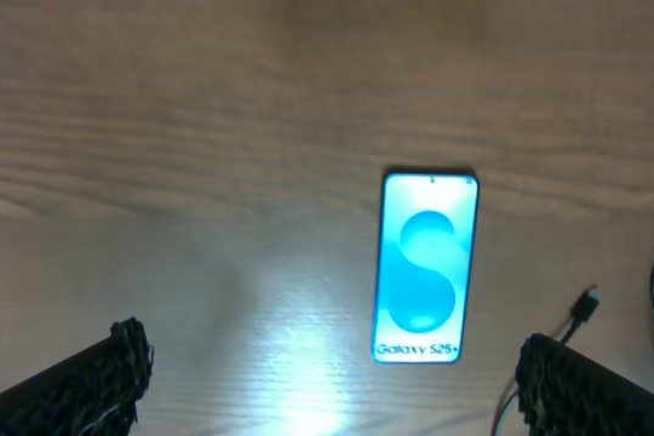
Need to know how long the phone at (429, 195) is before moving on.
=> 160 mm.
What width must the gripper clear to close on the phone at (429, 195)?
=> 74 mm.
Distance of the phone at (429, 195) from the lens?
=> 301 mm.
